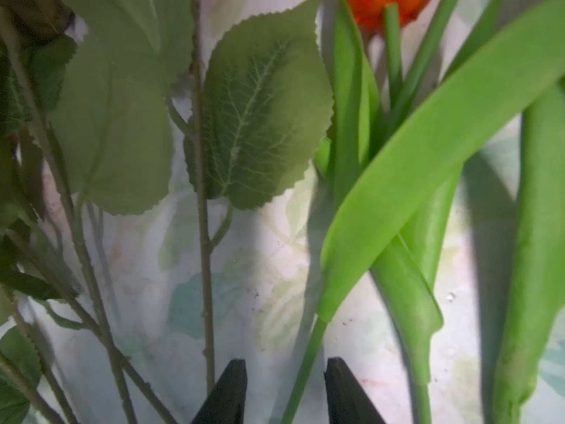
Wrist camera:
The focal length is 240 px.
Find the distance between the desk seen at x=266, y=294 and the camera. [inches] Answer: 4.4
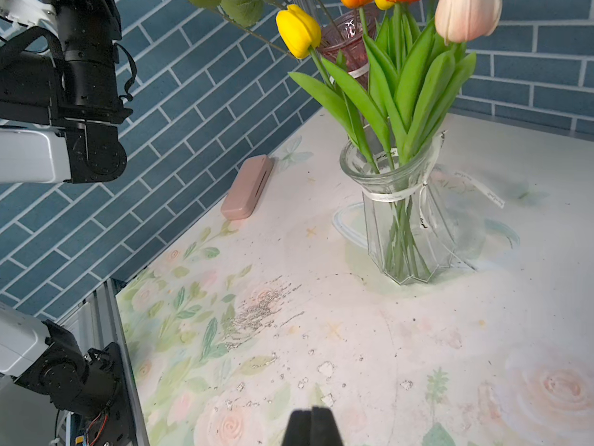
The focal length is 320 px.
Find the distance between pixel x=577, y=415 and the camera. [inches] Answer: 10.9
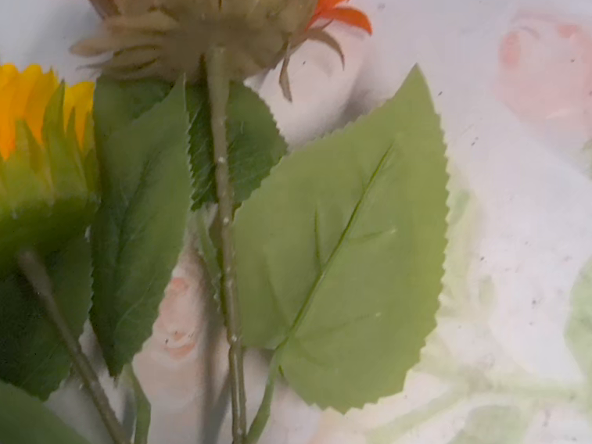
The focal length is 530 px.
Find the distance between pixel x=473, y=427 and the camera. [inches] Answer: 6.1
